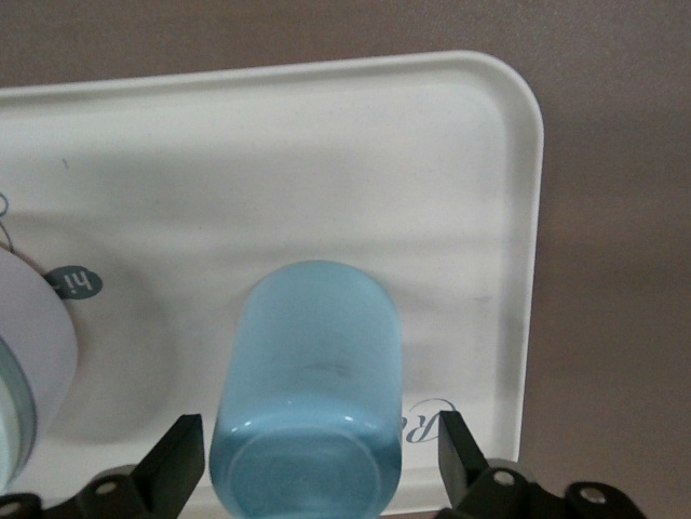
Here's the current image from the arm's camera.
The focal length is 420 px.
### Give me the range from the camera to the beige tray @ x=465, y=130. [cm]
It's roughly 16.4 cm from the lens.

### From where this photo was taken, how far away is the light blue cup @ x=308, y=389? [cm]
It's about 11.5 cm away.

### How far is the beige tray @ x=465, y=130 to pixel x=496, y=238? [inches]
1.9 in or so.

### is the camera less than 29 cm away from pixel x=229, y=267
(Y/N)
Y.

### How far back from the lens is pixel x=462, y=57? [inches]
About 6.0 in from the camera.

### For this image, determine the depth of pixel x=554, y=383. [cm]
That's 21.0 cm.

